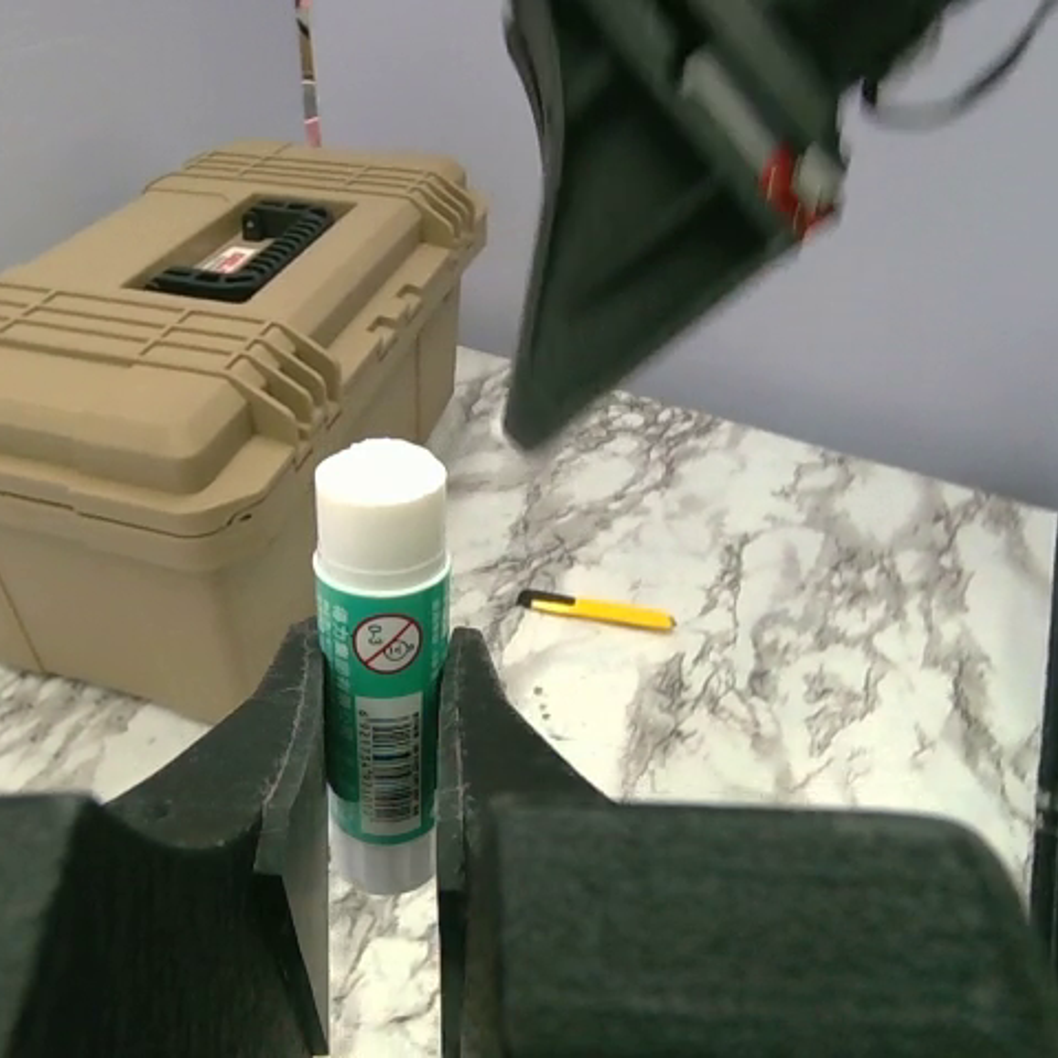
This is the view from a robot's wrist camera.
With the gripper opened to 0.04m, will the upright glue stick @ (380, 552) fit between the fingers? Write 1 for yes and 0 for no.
1
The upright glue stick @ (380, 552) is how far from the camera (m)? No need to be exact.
About 0.11m from the camera.
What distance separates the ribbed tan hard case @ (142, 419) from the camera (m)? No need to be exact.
The camera is 0.38m from the ribbed tan hard case @ (142, 419).
